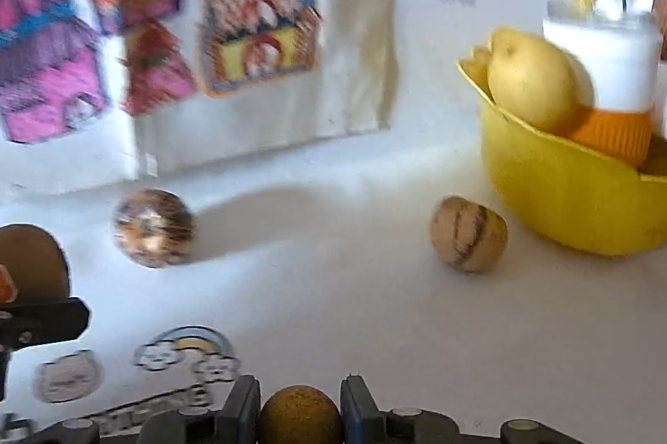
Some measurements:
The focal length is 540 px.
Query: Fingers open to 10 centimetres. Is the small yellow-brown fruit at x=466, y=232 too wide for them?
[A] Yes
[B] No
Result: [B] No
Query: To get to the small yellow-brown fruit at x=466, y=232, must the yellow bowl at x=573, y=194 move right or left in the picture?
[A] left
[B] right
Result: [A] left
